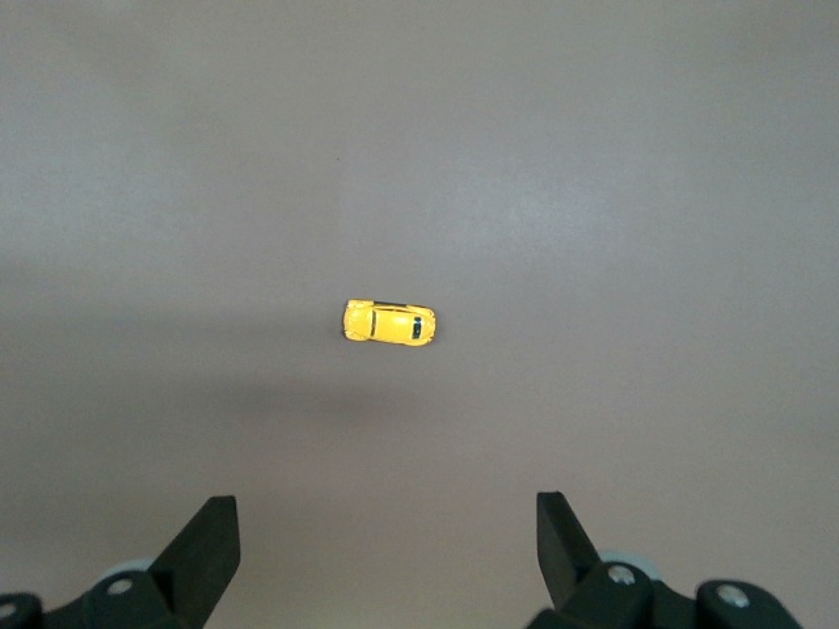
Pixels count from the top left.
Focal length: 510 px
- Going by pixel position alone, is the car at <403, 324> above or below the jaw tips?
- Above.
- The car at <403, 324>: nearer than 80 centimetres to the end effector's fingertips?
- Yes.
